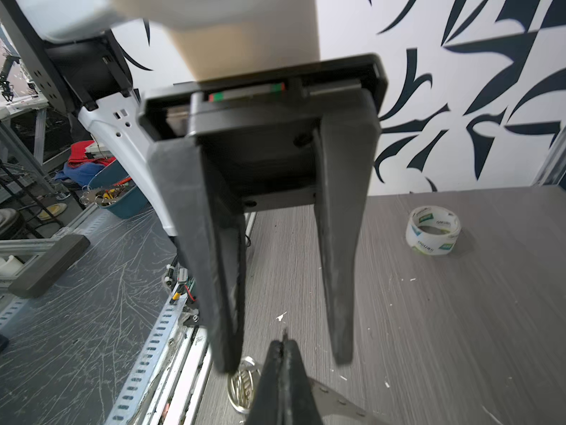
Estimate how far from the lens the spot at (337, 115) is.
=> 8.3 cm, roughly.
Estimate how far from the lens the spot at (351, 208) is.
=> 8.2 cm, roughly.
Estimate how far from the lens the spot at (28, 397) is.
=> 36.9 cm, roughly.
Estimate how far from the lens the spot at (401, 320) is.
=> 37.8 cm, roughly.
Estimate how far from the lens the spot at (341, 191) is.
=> 8.2 cm, roughly.
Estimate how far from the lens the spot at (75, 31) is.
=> 25.3 cm, roughly.
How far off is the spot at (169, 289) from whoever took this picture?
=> 48.3 cm or so.
